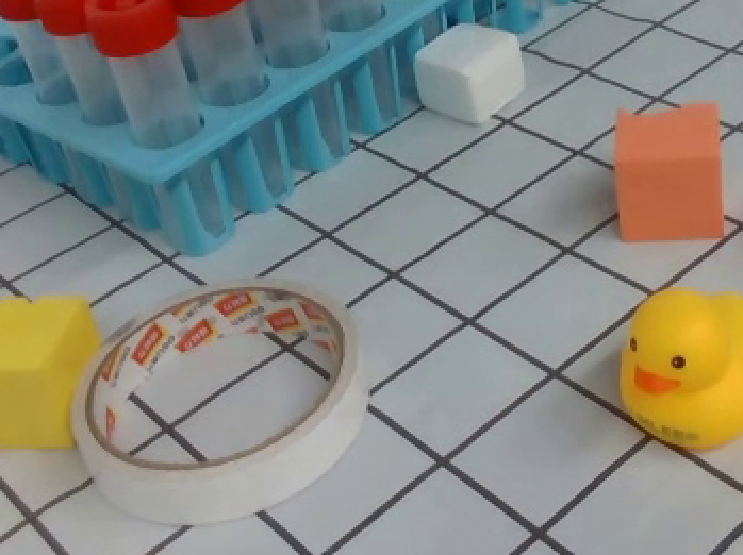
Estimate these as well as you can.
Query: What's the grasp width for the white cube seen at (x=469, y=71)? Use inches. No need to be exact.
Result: 2 inches
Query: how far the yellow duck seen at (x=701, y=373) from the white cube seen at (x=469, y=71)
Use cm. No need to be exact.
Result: 20 centimetres
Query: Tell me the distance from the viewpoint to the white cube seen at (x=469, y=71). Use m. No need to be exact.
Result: 0.54 metres
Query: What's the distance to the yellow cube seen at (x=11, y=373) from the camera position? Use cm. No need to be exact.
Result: 41 centimetres
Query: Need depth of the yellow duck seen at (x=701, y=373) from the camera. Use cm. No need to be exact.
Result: 38 centimetres
